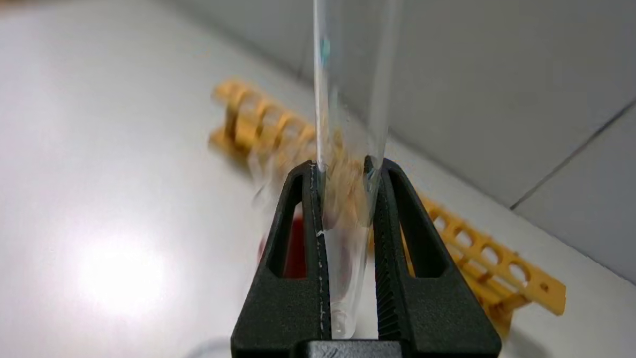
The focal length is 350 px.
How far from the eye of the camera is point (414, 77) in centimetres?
49.5

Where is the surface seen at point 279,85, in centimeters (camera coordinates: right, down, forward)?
(-6.4, -15.5, 58.0)

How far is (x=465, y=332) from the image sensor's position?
0.320 feet

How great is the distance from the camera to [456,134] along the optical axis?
50.7 centimetres

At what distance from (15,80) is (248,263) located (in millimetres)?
370

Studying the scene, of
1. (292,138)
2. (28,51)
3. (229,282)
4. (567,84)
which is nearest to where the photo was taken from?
(229,282)

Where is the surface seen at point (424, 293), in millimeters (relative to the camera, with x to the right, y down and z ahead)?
(34, 36, 110)

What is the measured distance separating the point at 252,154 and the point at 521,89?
0.342m

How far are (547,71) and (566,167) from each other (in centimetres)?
13.1

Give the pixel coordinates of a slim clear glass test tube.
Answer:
(350, 96)

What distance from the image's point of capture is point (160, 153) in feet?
1.359

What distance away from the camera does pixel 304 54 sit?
57.1cm

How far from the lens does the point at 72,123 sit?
404 millimetres

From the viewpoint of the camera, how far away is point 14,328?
25.8cm

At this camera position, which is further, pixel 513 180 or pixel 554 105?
pixel 513 180

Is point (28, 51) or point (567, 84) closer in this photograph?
point (567, 84)

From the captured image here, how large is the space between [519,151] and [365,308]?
0.302 metres

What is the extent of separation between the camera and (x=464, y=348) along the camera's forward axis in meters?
0.093
